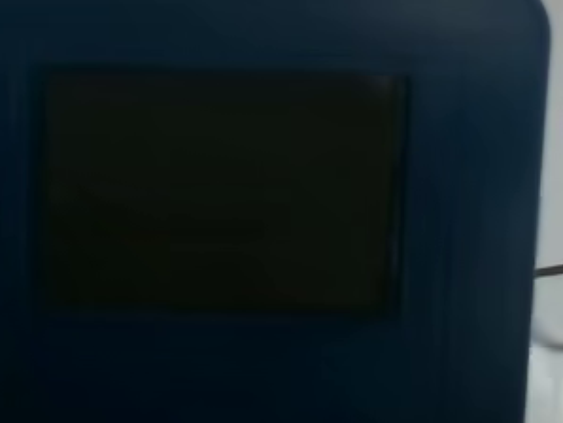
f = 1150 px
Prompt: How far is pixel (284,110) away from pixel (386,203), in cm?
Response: 1.2 centimetres.

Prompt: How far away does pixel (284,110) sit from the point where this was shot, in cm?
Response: 9.7 centimetres.

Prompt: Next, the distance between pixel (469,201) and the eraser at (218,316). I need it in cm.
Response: 2.4 centimetres.

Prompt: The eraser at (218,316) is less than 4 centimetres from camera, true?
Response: No.

